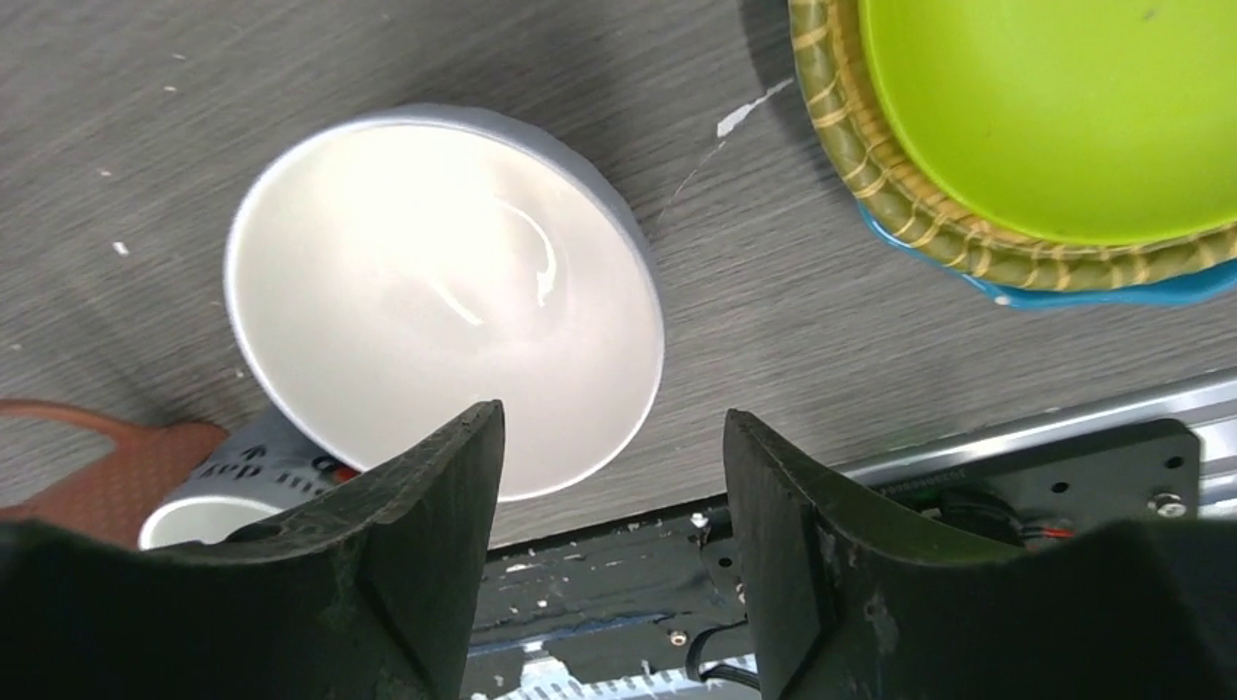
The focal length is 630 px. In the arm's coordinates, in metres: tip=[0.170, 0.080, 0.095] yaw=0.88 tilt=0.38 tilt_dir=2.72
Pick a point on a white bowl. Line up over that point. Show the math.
White bowl: at (439, 285)
Spot straight below the gripper: (624, 347)
Error right in the image ≈ -0.068 m
Error up in the image ≈ 0.001 m
Image right, in the arm's axes = (cos(yaw), sin(yaw)) = (cos(0.88), sin(0.88)) = (0.637, 0.771)
Image up, in the arm's axes = (-sin(yaw), cos(yaw)) = (-0.771, 0.637)
Move = error right * image right + error up * image up = -0.068 * (0.637, 0.771) + 0.001 * (-0.771, 0.637) = (-0.044, -0.052) m
New position = tip + move = (0.170, 0.080) + (-0.044, -0.052) = (0.126, 0.028) m
Distance to move = sqrt((-0.044)^2 + (-0.052)^2) = 0.068 m
Lined up to begin with (within 0.02 m)? 0.068 >= 0.02, so no
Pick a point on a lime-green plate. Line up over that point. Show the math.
Lime-green plate: at (1058, 101)
Spot straight below the gripper: (624, 347)
Error right in the image ≈ 0.112 m
Error up in the image ≈ 0.065 m
Image right, in the arm's axes = (cos(yaw), sin(yaw)) = (cos(0.88), sin(0.88)) = (0.637, 0.771)
Image up, in the arm's axes = (-sin(yaw), cos(yaw)) = (-0.771, 0.637)
Move = error right * image right + error up * image up = 0.112 * (0.637, 0.771) + 0.065 * (-0.771, 0.637) = (0.021, 0.128) m
New position = tip + move = (0.170, 0.080) + (0.021, 0.128) = (0.191, 0.208) m
Distance to move = sqrt(0.021^2 + 0.128^2) = 0.130 m
Lined up to begin with (within 0.02 m)? 0.130 >= 0.02, so no
